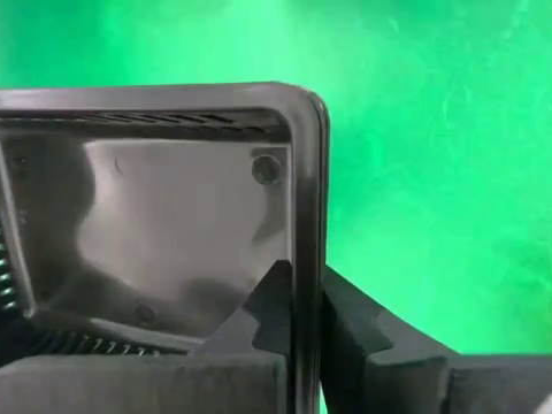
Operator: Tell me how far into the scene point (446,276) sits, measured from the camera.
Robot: Looks like 25.3 centimetres.
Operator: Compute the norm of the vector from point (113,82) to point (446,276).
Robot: Around 27.4 centimetres, point to point.
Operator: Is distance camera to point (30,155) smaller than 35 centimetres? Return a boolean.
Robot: true
